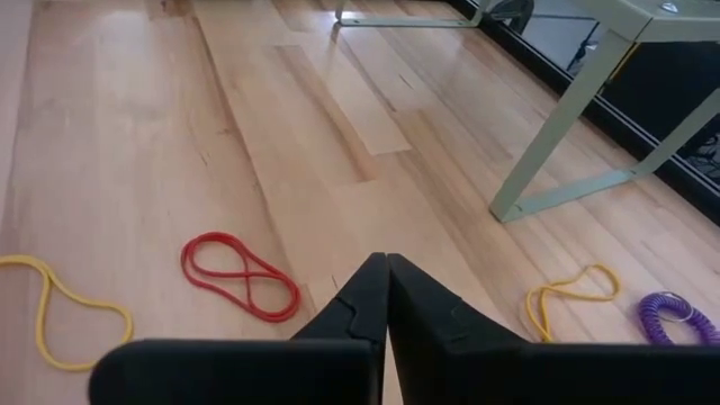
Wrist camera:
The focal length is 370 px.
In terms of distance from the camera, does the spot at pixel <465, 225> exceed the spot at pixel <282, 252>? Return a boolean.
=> True
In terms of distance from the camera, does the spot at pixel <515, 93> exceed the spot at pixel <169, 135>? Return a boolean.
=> True
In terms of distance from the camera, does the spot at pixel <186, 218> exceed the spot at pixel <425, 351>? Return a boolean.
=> True
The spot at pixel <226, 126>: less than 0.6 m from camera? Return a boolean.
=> True
